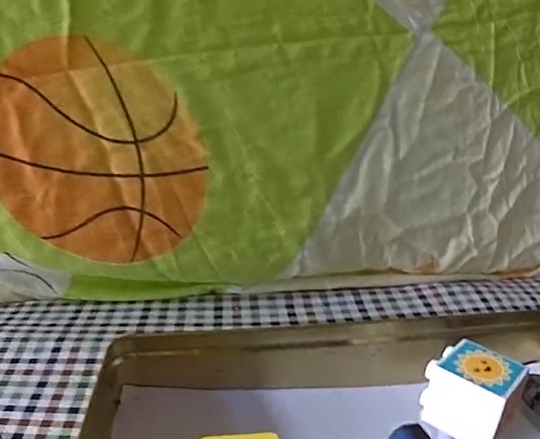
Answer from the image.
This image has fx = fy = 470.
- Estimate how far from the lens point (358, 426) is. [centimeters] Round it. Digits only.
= 22
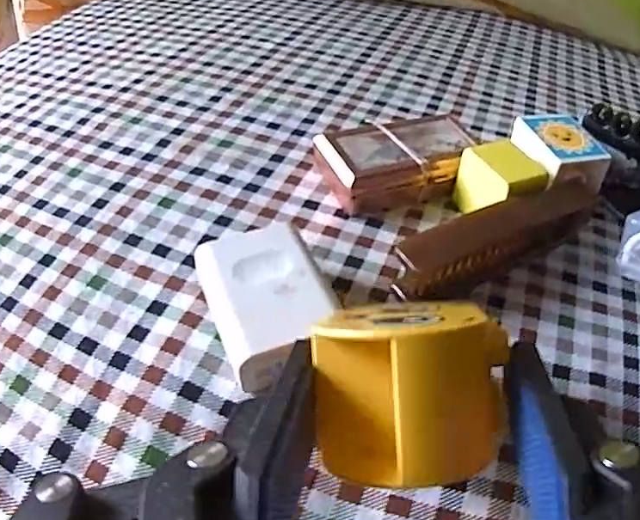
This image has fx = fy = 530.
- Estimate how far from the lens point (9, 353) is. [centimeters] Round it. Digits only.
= 16
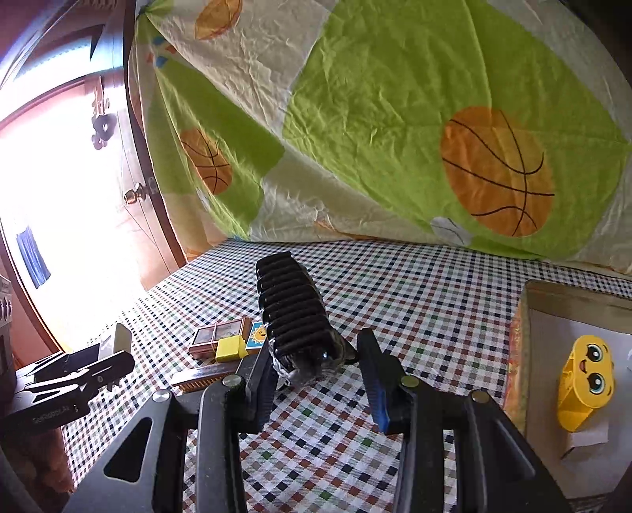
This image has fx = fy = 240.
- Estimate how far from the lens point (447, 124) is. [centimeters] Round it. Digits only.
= 21
